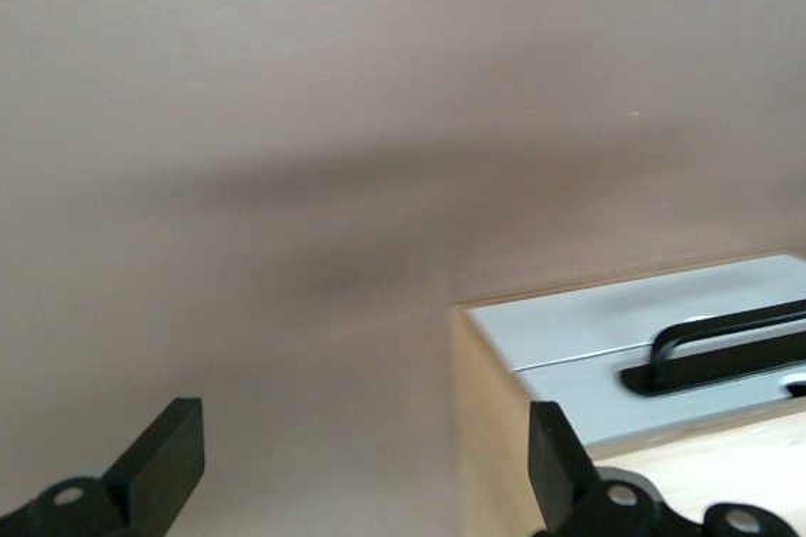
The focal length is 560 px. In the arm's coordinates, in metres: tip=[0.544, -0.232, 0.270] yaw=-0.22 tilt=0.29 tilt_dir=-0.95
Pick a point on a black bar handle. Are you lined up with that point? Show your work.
Black bar handle: pixel (765, 317)
Going straight down, the gripper lands at: (309, 187)
Offset right in the picture ≈ 0.281 m
Offset up in the picture ≈ -0.070 m
Picture right, in the arm's axes = (cos(yaw), sin(yaw)) = (cos(-0.22), sin(-0.22)) = (0.976, -0.218)
Picture up, in the arm's axes = (-sin(yaw), cos(yaw)) = (0.218, 0.976)
Move = offset right × picture right + offset up × picture up = 0.281 × (0.976, -0.218) + (-0.070) × (0.218, 0.976) = (0.259, -0.130) m
Goal = tip + move = (0.544, -0.232) + (0.259, -0.130) = (0.803, -0.362) m
Length of the move = √(0.259² + (-0.130)²) = 0.290 m
Lined up (within 0.02 m)? 0.290 ≥ 0.02, so no
